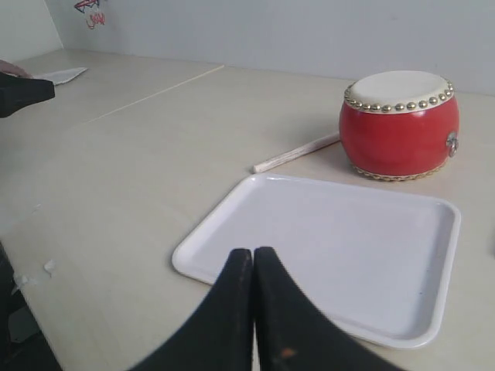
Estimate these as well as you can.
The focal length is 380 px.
What is the remaining forward travel for the fingers to reach the tray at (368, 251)?
A) 119 millimeters B) 229 millimeters
=> B
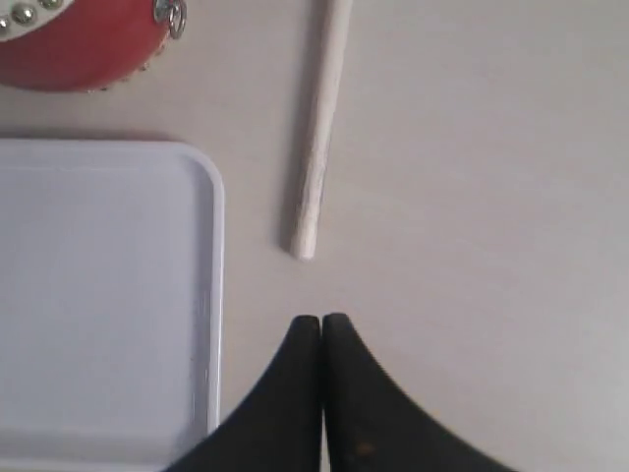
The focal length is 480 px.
What is the remaining forward travel for the fingers to reach the tray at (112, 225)?
A) 93 millimeters B) 344 millimeters C) 179 millimeters
=> C
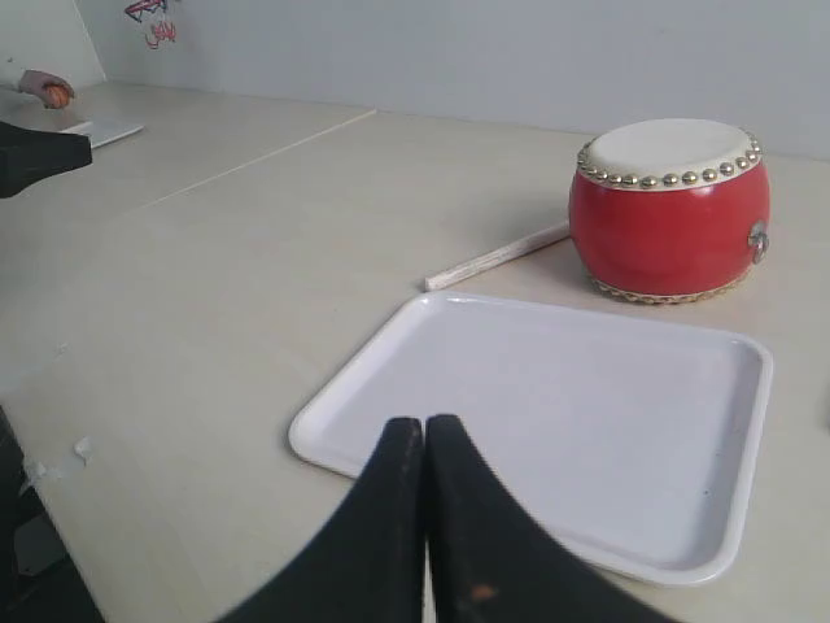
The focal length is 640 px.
What is the remaining forward travel for the fingers to reach the tray at (617, 425)?
A) 227 millimeters B) 471 millimeters
=> A
